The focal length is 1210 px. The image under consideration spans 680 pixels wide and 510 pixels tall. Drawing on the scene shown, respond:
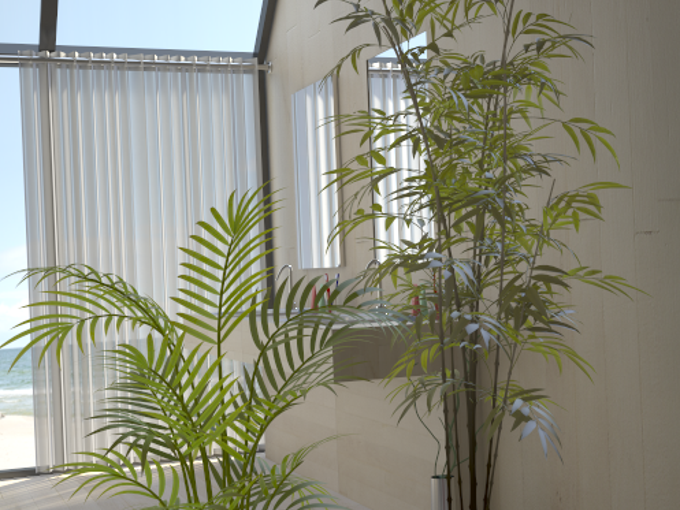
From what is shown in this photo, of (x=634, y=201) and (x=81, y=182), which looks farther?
(x=81, y=182)

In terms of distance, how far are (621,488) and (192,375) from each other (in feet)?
4.49

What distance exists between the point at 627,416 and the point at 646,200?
60cm

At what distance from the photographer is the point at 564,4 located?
3.52 metres

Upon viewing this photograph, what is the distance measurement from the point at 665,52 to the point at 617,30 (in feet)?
0.81

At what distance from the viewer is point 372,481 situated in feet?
15.9

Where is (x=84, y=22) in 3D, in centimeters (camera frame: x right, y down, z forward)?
(-331, -304, 1633)

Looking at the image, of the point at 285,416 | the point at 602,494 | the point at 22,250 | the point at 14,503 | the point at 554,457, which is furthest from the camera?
the point at 22,250

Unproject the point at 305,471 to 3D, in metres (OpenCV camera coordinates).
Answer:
(-0.16, 1.01, 5.71)

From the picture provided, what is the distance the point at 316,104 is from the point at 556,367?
8.03 feet

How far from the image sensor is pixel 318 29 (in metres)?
5.73

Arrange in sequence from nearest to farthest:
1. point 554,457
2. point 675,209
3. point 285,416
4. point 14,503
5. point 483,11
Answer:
point 675,209 → point 554,457 → point 483,11 → point 14,503 → point 285,416

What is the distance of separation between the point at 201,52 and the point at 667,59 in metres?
3.90

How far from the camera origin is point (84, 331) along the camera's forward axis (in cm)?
619

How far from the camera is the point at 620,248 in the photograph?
326 centimetres

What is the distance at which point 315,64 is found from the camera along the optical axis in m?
5.79

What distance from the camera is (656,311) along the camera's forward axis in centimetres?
311

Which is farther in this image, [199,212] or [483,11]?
[199,212]

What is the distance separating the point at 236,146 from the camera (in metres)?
6.50

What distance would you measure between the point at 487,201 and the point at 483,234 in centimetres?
11

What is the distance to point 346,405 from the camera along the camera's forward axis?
5106mm

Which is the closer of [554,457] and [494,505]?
[554,457]

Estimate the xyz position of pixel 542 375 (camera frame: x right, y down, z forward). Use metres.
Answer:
(0.63, 0.37, 3.72)
